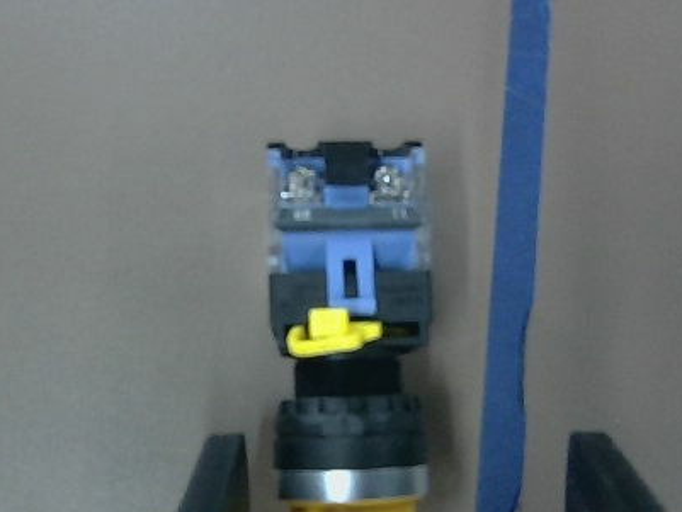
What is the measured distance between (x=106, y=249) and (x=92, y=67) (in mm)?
43

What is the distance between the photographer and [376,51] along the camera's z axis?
0.616 ft

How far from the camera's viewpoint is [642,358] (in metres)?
0.176

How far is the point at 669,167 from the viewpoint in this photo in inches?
7.29

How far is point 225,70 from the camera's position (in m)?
0.185

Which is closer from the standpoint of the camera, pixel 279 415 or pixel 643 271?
pixel 279 415

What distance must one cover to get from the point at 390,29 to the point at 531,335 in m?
0.079

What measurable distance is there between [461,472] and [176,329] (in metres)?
0.069

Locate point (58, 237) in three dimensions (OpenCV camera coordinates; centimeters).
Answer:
(-6.2, -0.4, 17.5)

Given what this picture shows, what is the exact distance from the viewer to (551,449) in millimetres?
170

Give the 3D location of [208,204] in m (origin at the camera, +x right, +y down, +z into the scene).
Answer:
(-0.030, -0.011, 0.178)

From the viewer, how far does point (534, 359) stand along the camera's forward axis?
17.4 centimetres

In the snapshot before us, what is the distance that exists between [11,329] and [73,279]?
0.017 metres

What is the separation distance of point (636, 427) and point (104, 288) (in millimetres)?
120

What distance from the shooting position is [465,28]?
190mm

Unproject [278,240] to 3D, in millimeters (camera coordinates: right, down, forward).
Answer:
(-11, -3, 143)

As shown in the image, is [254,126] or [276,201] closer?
[276,201]

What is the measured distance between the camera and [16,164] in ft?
0.582

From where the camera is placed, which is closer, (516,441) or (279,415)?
(279,415)

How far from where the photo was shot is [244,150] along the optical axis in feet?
0.594
